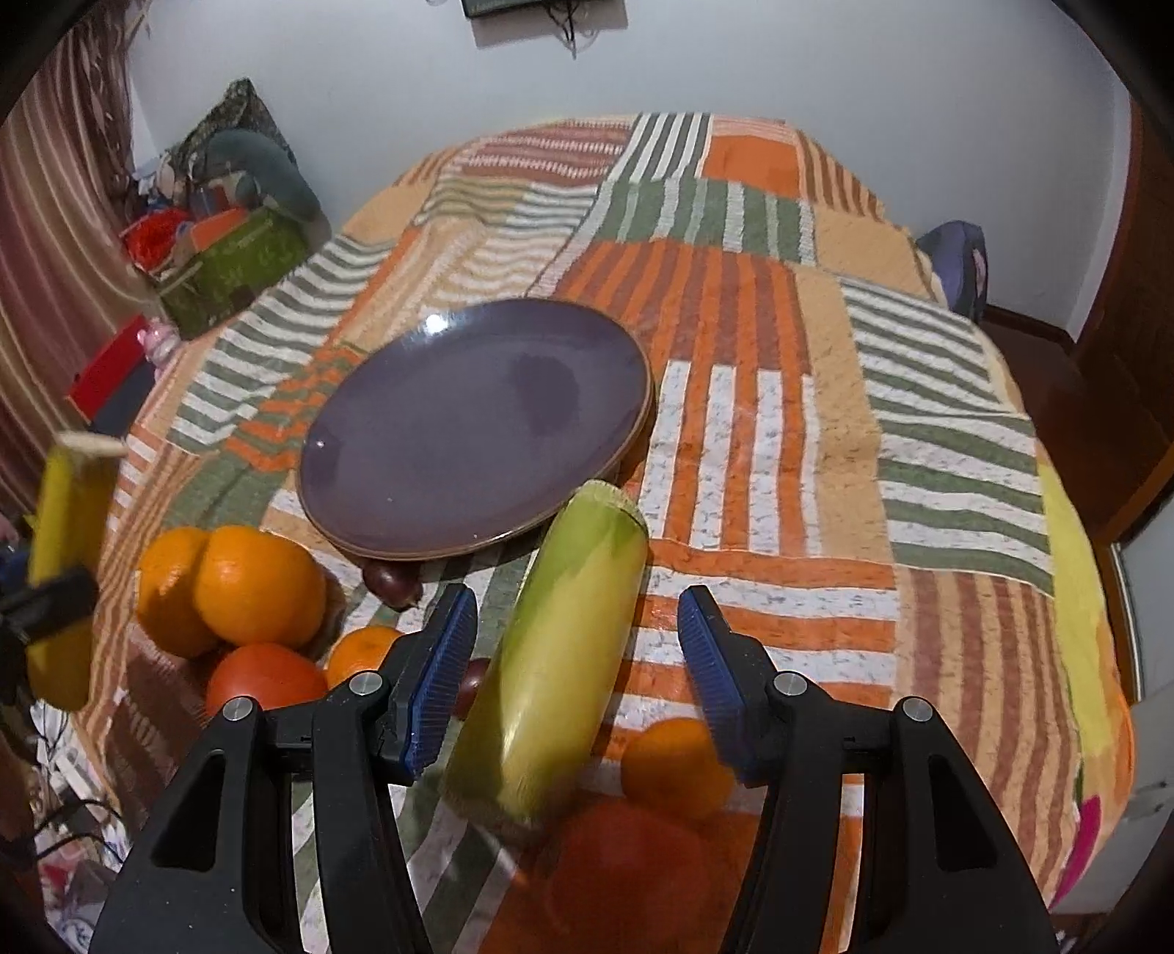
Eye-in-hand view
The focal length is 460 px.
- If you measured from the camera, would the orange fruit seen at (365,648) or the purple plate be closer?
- The orange fruit.
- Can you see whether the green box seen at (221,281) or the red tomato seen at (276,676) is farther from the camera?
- The green box.
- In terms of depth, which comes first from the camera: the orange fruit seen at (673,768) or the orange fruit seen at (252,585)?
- The orange fruit seen at (673,768).
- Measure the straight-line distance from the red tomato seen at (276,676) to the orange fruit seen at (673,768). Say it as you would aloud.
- Thirteen centimetres.
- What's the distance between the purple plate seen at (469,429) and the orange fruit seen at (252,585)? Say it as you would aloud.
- Thirteen centimetres.
